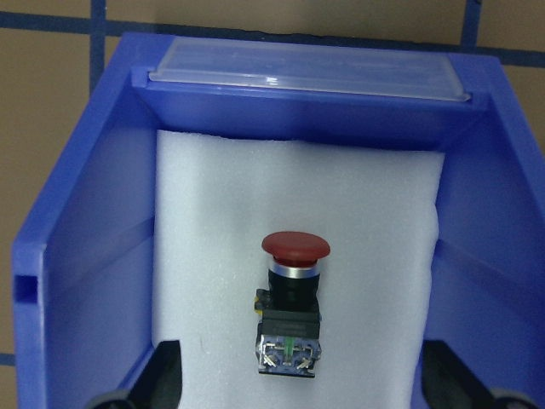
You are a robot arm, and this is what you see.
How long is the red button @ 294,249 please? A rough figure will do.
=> roughly 4 centimeters
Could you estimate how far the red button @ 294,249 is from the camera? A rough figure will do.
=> roughly 21 centimeters
